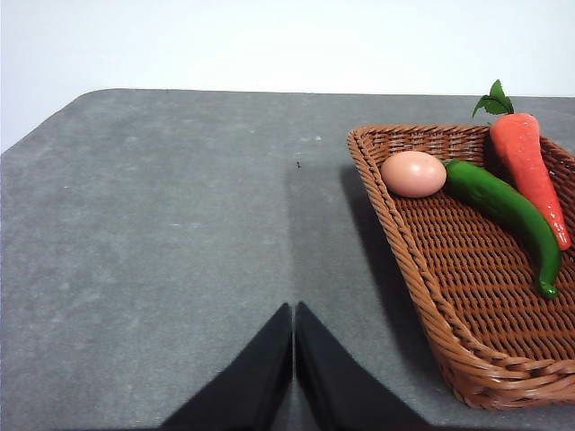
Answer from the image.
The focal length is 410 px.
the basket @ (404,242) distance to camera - 25.0 cm.
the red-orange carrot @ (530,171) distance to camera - 35.7 cm.
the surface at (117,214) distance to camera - 38.3 cm.
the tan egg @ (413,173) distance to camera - 37.3 cm.
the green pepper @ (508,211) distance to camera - 34.0 cm.
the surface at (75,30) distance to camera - 65.7 cm.
